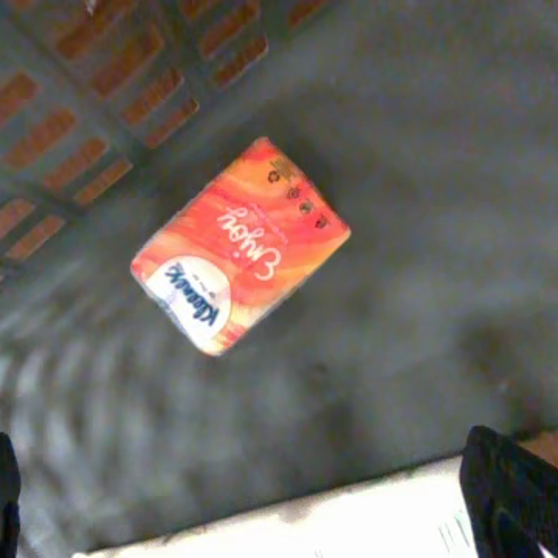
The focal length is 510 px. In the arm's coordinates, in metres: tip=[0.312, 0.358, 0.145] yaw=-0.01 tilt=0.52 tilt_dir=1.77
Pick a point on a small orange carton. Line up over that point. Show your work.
Small orange carton: at (233, 254)
Going straight down, the gripper lands at: (273, 374)
Gap right in the picture: about -0.013 m
Gap up in the picture: about 0.049 m
Picture right, in the arm's axes = (cos(yaw), sin(yaw)) = (cos(-0.01), sin(-0.01)) = (1.000, -0.010)
Picture up, in the arm's axes = (-sin(yaw), cos(yaw)) = (0.010, 1.000)
Move = gap right * picture right + gap up * picture up = -0.013 * (1.000, -0.010) + 0.049 * (0.010, 1.000) = (-0.013, 0.049) m
New position = tip + move = (0.312, 0.358) + (-0.013, 0.049) = (0.299, 0.407) m
Distance to move = sqrt((-0.013)^2 + 0.049^2) = 0.051 m
Lined up before moving (within 0.02 m)? 0.051 >= 0.02, so no
